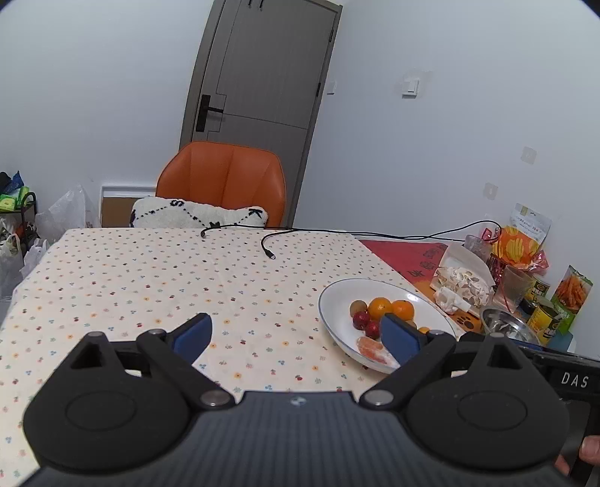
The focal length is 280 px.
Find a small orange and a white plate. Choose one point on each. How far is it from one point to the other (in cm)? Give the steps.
Small orange: pixel (375, 306), depth ≈ 38.6 cm
White plate: pixel (336, 298), depth ≈ 40.2 cm
Gap in the image plane ≈ 5.7 cm
Depth gap = 40.2 - 38.6 = 1.6 cm
Straight-line distance = sqrt(gap in the image plane^2 + depth gap^2) = sqrt(5.7^2 + 1.6^2) = 5.9 cm
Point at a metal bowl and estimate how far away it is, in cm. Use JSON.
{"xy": [497, 320], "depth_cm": 41.5}
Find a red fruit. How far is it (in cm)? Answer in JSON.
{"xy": [361, 318], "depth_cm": 37.0}
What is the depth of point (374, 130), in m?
1.322
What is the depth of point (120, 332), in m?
0.270
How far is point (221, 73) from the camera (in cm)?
141.8
